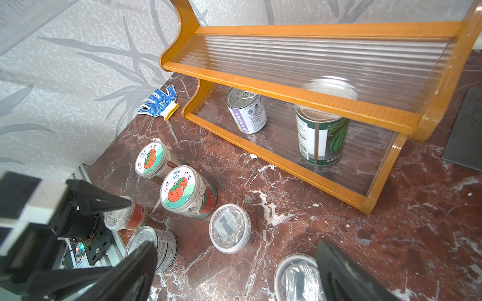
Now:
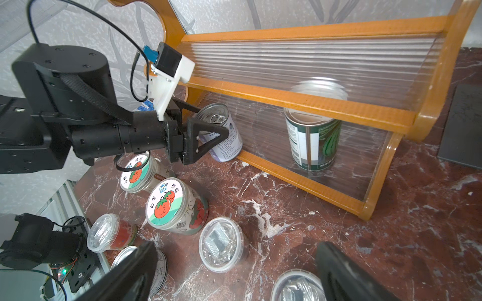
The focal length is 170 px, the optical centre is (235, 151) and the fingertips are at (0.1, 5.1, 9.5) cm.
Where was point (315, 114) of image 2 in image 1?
[325, 112]
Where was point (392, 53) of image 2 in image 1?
[404, 55]
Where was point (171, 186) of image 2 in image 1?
[184, 173]
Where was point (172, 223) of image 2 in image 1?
[184, 207]
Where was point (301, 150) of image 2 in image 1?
[309, 145]
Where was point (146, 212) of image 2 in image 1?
[160, 196]
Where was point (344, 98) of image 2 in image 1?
[354, 98]
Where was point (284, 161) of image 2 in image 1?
[291, 155]
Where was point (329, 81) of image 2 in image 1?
[340, 81]
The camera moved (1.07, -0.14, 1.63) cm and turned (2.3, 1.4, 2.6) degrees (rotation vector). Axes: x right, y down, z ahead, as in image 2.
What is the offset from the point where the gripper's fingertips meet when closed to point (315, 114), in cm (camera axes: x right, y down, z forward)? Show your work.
Match in image 1: (325, 112)
Lens distortion: small
Corrected for the turn = (325, 112) rotated by (-2.3, -1.4, -2.6) degrees = (317, 116)
Parallax in x = 317 - 315 = 2 px, too small to triangulate
Depth ≈ 21.0 cm
Right of the camera ≈ 9.9 cm
Down from the camera ≈ -4.3 cm
From the fingertips = (right, down, depth) - fingertips = (9.9, -4.3, 21.0) - (0.1, 5.1, 9.5) = (9.8, -9.4, 11.5) cm
Is that point where the fingertips would close? no
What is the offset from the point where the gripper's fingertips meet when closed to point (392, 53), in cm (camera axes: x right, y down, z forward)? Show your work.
Match in image 1: (404, 55)
Lens distortion: small
Corrected for the turn = (404, 55) rotated by (-2.3, -1.4, -2.6) degrees = (388, 59)
Parallax in y = 59 - 53 = 6 px, too small to triangulate
Depth ≈ 19.1 cm
Right of the camera ≈ 17.7 cm
Down from the camera ≈ -10.4 cm
From the fingertips = (right, down, depth) - fingertips = (17.7, -10.4, 19.1) - (0.1, 5.1, 9.5) = (17.6, -15.5, 9.6) cm
Is that point where the fingertips would close? no
